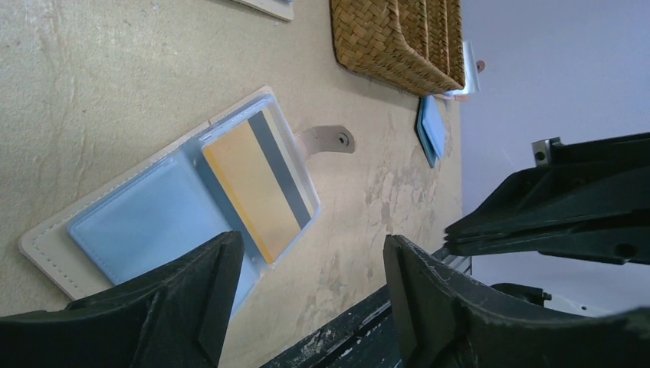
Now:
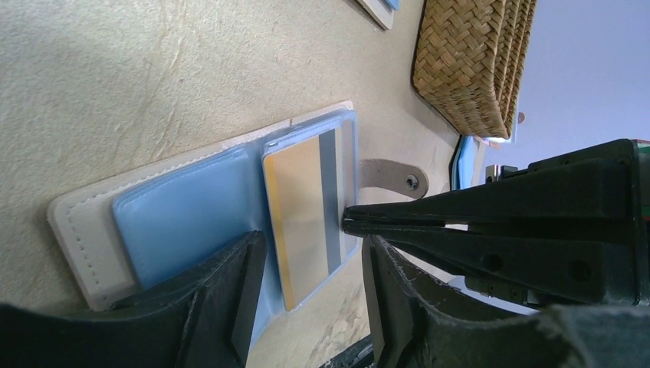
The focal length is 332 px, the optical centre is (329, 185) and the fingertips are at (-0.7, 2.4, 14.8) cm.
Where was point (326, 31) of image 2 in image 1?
[221, 38]
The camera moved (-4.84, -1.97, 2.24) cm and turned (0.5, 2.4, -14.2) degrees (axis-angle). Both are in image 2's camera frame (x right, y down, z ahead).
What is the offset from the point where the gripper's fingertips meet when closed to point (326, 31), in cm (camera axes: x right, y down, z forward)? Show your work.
Same point in image 1: (221, 38)
Lens distortion: small
With the camera's turn undone = (221, 38) rotated by (-0.5, -2.4, 14.2) degrees = (246, 16)
Shift in x = 246 - 326 = -80 px
Pixels from centre = 246 - 329 = -83 px
Depth = (focal length * move right - pixels from centre * move ahead) / shift = (332 * (-4.84) - (-83) * 2.24) / (-80) = (-1606.88 - (-185.92)) / (-80) = -1420.96 / (-80) = 17.8 cm
Right of the camera = (x - centre x) * depth / focal length = (326 - 329) * 17.8 / 332 = -0.2 cm
Down from the camera = (y - centre y) * depth / focal length = (31 - 185) * 17.8 / 332 = -8.3 cm
From the fingertips = (right, down, depth) - fingertips = (-0.2, -8.3, 17.8) - (-0.7, 2.4, 14.8) = (0.5, -10.7, 3.0) cm
Between the fingers? no
